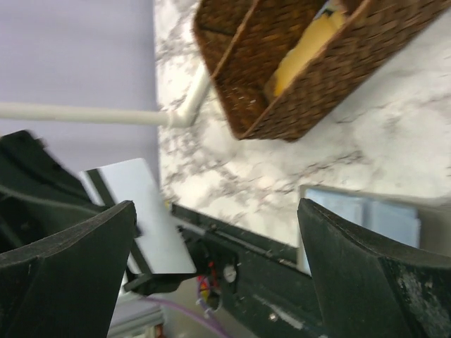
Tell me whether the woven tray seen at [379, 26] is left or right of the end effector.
right
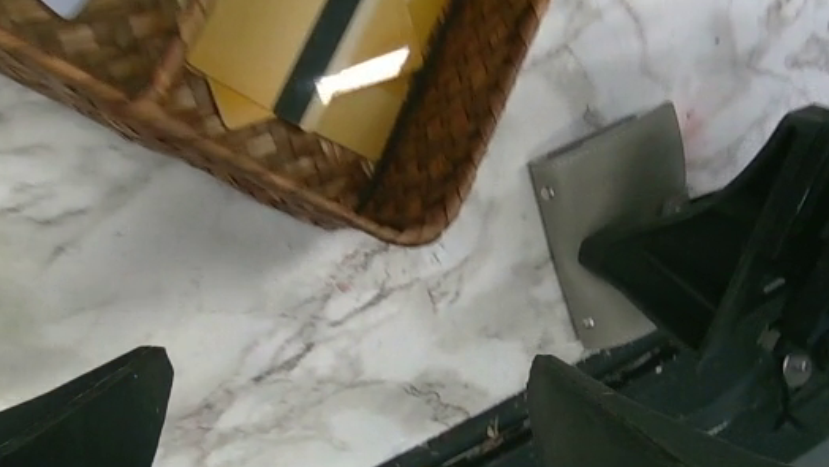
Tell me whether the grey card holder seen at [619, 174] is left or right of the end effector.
right
